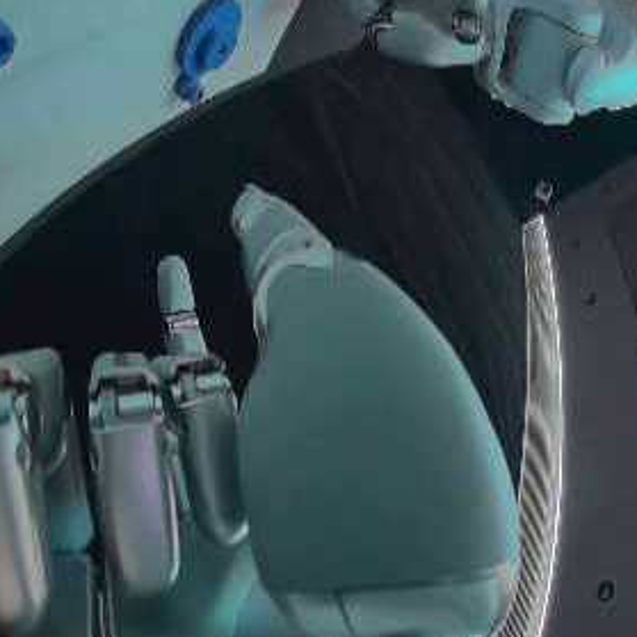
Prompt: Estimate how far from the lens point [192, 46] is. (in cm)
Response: 17.7 cm

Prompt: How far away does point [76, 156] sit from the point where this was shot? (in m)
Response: 0.160 m

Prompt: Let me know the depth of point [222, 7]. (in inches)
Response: 6.7 in

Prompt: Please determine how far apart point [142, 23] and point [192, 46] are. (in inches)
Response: 2.0 in

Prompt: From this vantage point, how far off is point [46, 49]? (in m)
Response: 0.083 m

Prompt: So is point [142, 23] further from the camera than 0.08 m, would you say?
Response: yes

